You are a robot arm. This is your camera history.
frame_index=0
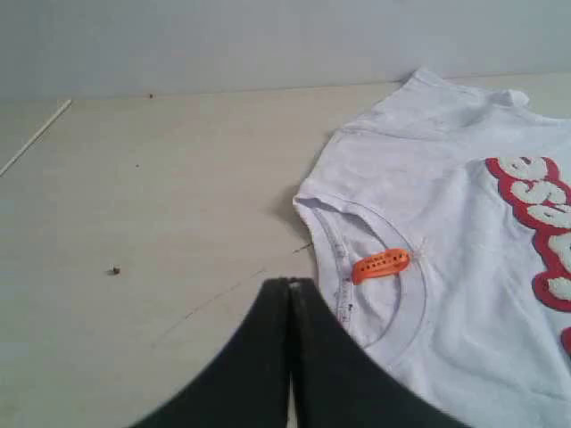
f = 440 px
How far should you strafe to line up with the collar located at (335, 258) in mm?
right by 42mm
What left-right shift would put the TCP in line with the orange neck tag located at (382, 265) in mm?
right by 77mm
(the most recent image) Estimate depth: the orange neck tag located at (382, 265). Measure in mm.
351mm
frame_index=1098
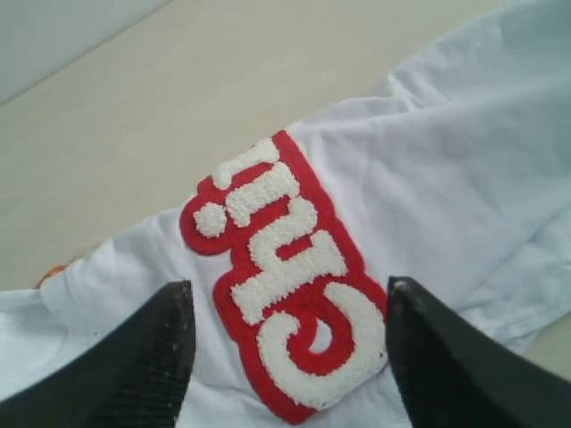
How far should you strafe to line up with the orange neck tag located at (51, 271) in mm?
left by 170mm
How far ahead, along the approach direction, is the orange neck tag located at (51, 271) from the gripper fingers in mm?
180mm
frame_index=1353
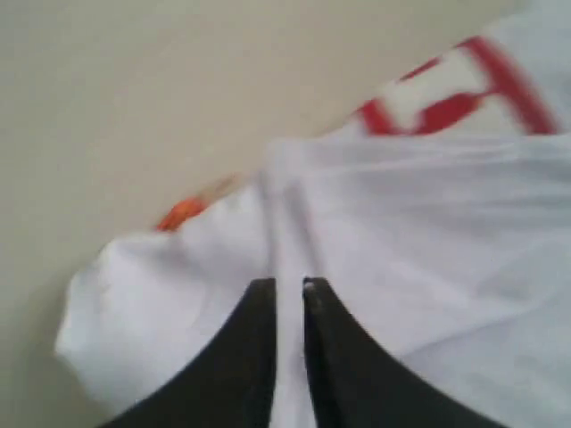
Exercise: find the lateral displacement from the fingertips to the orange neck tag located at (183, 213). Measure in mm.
left by 61mm
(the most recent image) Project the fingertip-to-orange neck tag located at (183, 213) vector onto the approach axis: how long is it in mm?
139mm
